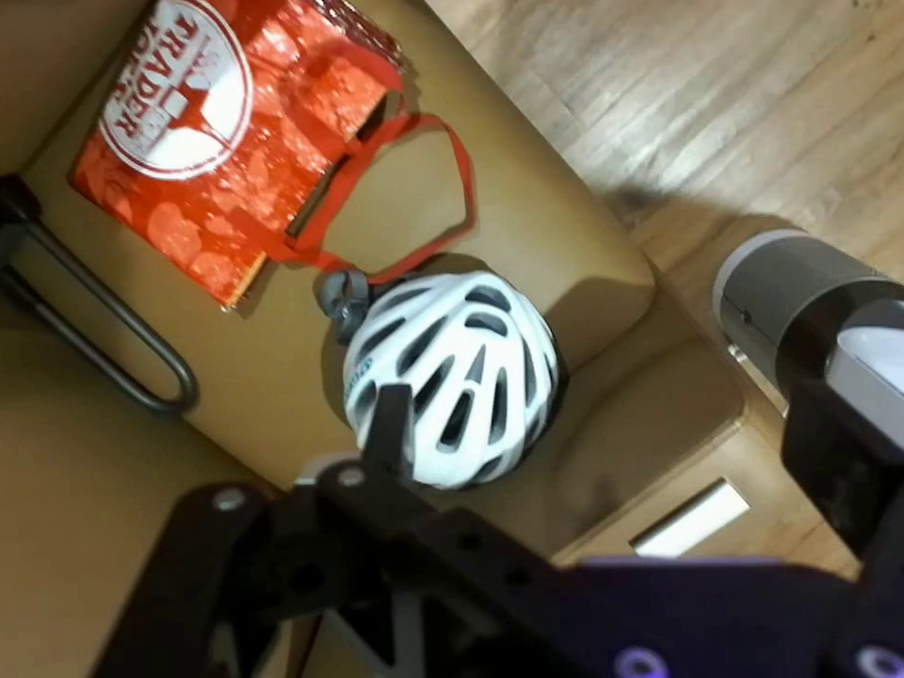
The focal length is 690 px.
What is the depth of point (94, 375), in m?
0.774
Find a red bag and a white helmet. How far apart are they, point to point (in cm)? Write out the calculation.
Red bag: at (258, 78), depth: about 60.7 cm
White helmet: at (455, 340), depth: about 60.6 cm
Gap in the image plane: about 28.8 cm
Depth gap = 60.7 - 60.6 = 0.1 cm
Distance = sqrt(gap in the image plane^2 + depth gap^2) = sqrt(28.8^2 + 0.1^2) = 28.8 cm
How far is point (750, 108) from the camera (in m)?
1.125
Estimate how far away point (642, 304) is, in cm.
75.5
